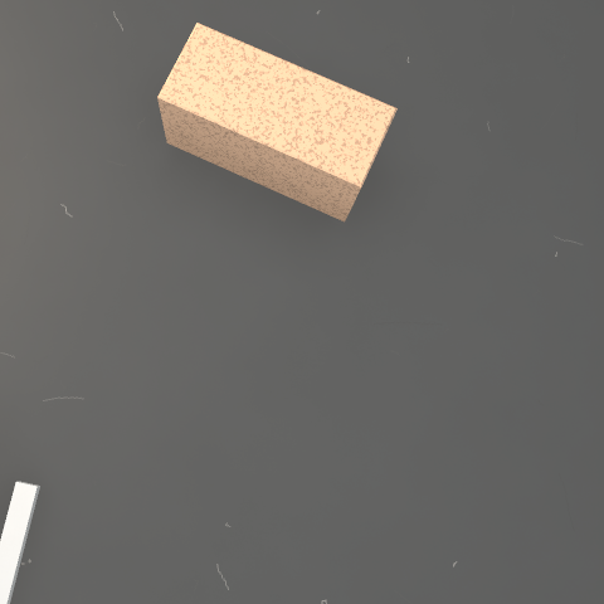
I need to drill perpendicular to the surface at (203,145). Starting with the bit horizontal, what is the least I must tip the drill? 0 deg
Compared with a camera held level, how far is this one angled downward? 77 deg
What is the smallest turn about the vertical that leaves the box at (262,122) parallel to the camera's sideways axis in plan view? 24 deg
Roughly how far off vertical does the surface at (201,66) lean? 90 deg
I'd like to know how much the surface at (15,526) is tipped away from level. 0 deg
